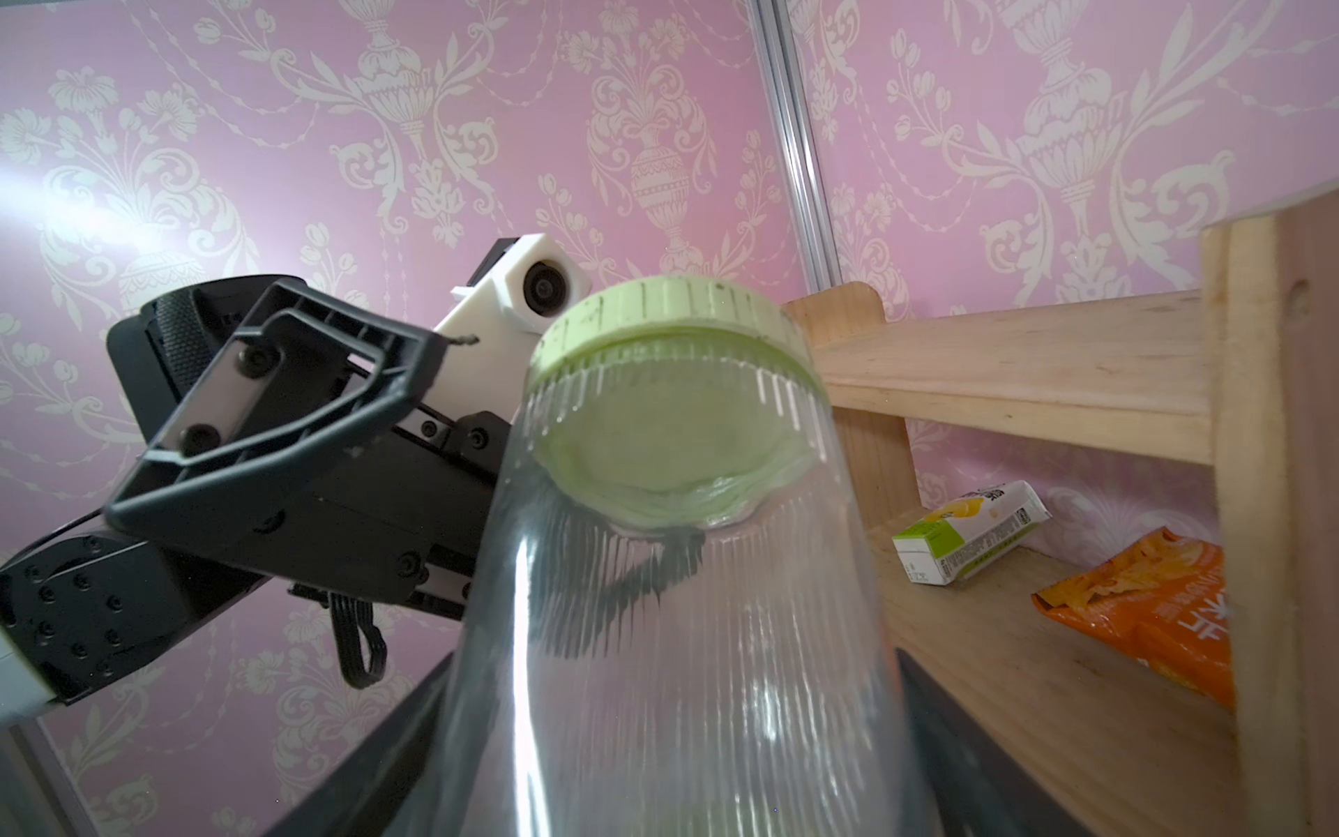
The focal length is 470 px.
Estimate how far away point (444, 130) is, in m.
0.55
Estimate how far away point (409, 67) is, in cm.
53.8
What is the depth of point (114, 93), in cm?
46.8
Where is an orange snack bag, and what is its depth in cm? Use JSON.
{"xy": [1151, 616], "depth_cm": 28.5}
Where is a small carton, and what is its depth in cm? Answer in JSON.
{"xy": [963, 532], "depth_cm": 42.2}
